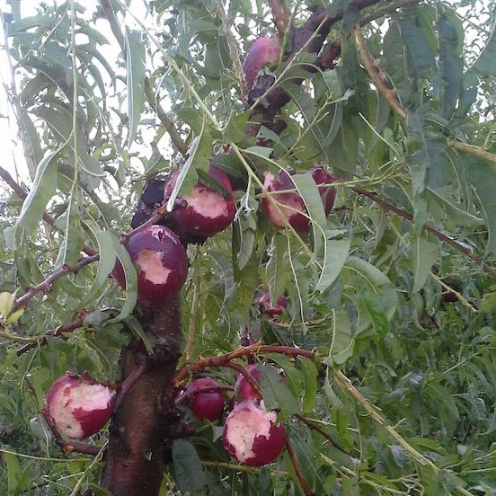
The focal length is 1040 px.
- How do the twig at pixel column 442, row 239 and the green leaf at pixel column 134, row 80 compare, which is closer to the camera?
[A] the twig
[B] the green leaf
- [B]
- Pixel column 156, row 269 vs pixel column 305, row 437: is the first one nearer the camera?
[A] Yes
[B] No
- [A]
- What is the direct line distance between pixel column 305, row 437 and the twig at pixel column 442, row 239?
[A] 85.9 inches
[B] 42.1 inches
[C] 20.6 inches
[D] 10.1 inches
- [D]
- Is the hail-damaged fruit at pixel column 155, row 262 nearer than 90 inches to the camera or not?
[A] No
[B] Yes
- [B]
- Is pixel column 270, row 48 more than 70 inches from where the picture was taken?
[A] No
[B] Yes
- [A]
- distance from camera to pixel column 408, row 86?
[A] 36.3 inches
[B] 136.2 inches
[C] 70.3 inches
- [A]
- Estimate the real-world distance between the green leaf at pixel column 134, row 80 and the hail-damaged fruit at pixel column 155, row 262.
[A] 7.1 inches
[B] 11.3 inches
- [A]
